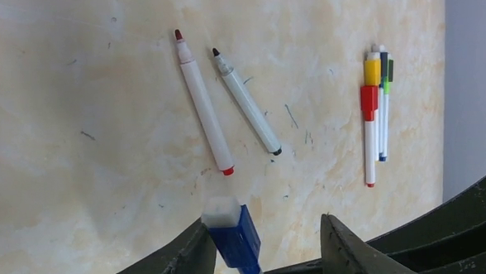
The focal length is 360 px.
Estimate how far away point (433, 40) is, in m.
0.483
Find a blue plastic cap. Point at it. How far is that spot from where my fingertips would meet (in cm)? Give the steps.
Where the fingertips would meet: at (268, 223), depth ~ 14.9 cm
Blue plastic cap: at (236, 239), depth ~ 12.7 cm
Ahead = object depth - fingertip depth = 12.7 - 14.9 = -2.2 cm
Right of the fingertips ~ -1.1 cm
Down from the fingertips ~ 0.3 cm
Distance = sqrt(ahead**2 + right**2 + down**2) = sqrt((-2.2)**2 + (-1.1)**2 + 0.3**2) = 2.5 cm
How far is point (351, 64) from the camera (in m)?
0.333
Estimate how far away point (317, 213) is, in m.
0.320
